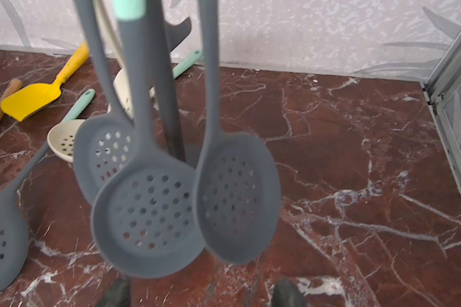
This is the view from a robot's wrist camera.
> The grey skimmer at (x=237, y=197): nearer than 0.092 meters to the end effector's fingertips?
no
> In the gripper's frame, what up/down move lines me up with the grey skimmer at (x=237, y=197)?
0.082 meters down
